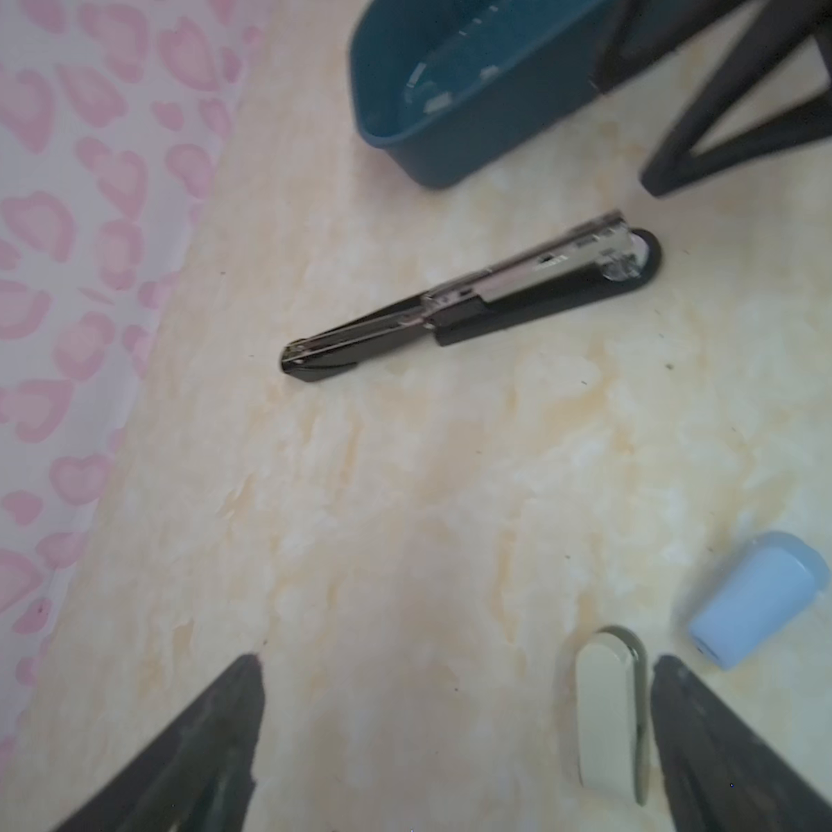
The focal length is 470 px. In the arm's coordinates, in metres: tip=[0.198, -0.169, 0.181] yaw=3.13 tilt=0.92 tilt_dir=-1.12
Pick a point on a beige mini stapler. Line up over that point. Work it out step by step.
Beige mini stapler: at (612, 712)
Going straight down, the gripper lands at: (618, 623)
Error right in the picture ≈ 0.001 m
Error up in the picture ≈ -0.030 m
Picture right, in the arm's axes = (cos(yaw), sin(yaw)) = (cos(3.13), sin(3.13)) = (-1.000, 0.012)
Picture up, in the arm's axes = (-sin(yaw), cos(yaw)) = (-0.012, -1.000)
Move = error right * picture right + error up * picture up = 0.001 * (-1.000, 0.012) + (-0.030) * (-0.012, -1.000) = (-0.001, 0.030) m
New position = tip + move = (0.198, -0.169) + (-0.001, 0.030) = (0.197, -0.139) m
Distance to move = sqrt((-0.001)^2 + 0.030^2) = 0.030 m
Lined up already (within 0.02 m)? 0.030 >= 0.02, so no
